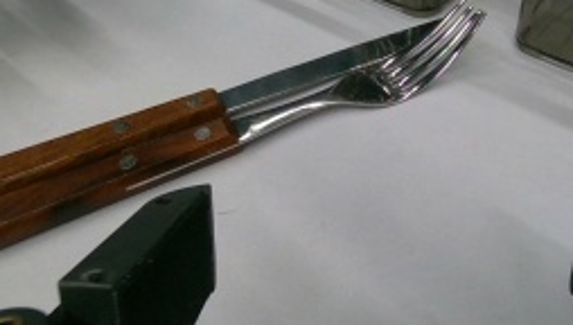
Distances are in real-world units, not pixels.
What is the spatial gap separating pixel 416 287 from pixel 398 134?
6.0 cm

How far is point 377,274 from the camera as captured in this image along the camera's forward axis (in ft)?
0.453

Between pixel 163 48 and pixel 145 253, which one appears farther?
pixel 163 48

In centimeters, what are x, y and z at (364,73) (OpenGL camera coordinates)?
(3.1, 3.5, -19.3)

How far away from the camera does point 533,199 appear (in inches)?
5.70

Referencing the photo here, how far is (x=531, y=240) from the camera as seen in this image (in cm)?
13.6

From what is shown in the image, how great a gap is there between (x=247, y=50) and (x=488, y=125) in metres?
0.109

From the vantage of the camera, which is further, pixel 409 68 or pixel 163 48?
pixel 163 48

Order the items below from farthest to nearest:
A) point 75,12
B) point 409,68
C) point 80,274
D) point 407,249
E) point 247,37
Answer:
1. point 75,12
2. point 247,37
3. point 409,68
4. point 407,249
5. point 80,274

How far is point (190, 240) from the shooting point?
0.293 feet

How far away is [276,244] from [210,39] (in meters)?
0.118

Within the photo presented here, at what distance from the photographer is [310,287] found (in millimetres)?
139

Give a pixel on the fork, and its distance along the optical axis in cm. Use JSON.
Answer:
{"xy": [364, 84], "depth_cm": 18.8}

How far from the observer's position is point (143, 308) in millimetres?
74

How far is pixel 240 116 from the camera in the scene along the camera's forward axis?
0.186 meters

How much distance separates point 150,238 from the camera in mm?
80

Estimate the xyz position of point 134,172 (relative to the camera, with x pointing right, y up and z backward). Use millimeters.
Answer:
(-50, -4, -169)
